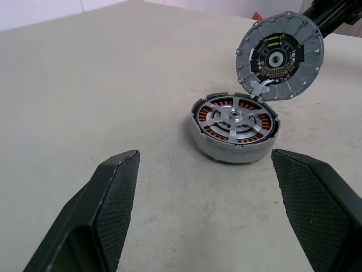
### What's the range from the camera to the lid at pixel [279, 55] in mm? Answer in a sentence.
In camera coordinates, the lid at pixel [279, 55] has a depth of 209 mm.

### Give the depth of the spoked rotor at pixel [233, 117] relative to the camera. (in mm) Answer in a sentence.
From the viewpoint of this photo, the spoked rotor at pixel [233, 117] is 220 mm away.

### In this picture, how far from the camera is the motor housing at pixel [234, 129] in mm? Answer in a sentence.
Looking through the camera, the motor housing at pixel [234, 129] is about 210 mm away.

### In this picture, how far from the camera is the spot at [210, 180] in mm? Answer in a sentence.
Judging by eye, the spot at [210, 180] is 198 mm from the camera.

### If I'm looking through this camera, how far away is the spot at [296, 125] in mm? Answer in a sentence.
From the lens, the spot at [296, 125] is about 257 mm away.

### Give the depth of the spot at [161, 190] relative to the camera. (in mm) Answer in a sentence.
The spot at [161, 190] lies at roughly 190 mm from the camera.

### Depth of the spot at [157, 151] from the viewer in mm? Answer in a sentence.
The camera sees the spot at [157, 151] at a depth of 225 mm.

